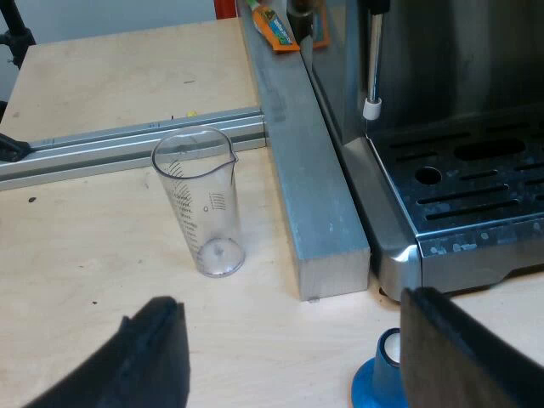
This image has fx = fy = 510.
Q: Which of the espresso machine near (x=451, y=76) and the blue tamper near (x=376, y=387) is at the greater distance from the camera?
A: the espresso machine
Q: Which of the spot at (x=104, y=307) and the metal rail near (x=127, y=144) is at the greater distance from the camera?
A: the metal rail near (x=127, y=144)
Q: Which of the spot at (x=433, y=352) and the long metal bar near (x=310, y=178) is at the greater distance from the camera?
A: the long metal bar near (x=310, y=178)
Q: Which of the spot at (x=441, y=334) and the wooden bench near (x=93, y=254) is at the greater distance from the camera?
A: the wooden bench near (x=93, y=254)
